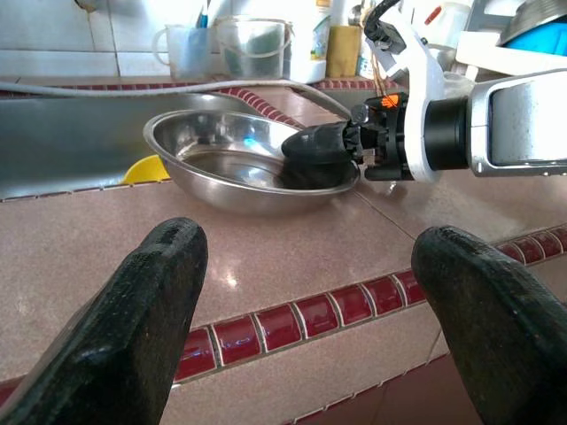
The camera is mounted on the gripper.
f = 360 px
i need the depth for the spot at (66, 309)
155 mm
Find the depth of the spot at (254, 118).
301 mm
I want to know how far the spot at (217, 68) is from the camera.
586 mm
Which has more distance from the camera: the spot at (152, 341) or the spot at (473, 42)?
the spot at (473, 42)
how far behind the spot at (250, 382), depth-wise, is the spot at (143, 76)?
430 mm
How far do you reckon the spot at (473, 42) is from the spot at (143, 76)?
651 mm
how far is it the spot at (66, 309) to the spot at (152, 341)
117 mm
